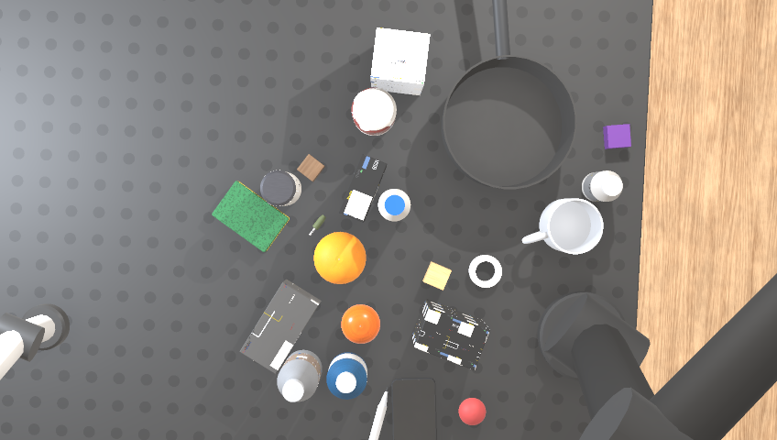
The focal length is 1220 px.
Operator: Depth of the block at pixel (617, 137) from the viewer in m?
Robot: 1.90
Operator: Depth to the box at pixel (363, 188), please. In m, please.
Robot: 1.76
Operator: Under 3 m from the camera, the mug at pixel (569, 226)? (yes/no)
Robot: yes
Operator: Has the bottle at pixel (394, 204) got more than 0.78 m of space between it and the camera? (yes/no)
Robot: yes
